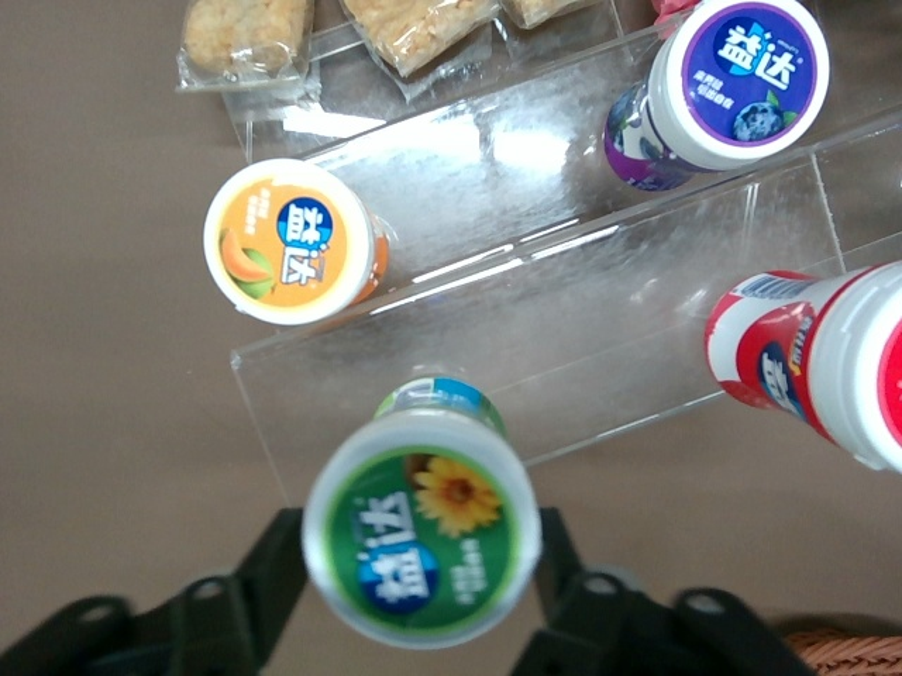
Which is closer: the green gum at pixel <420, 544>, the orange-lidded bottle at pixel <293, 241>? the green gum
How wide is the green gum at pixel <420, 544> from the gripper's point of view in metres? 0.06 metres
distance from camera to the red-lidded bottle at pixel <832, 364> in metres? 0.13 metres
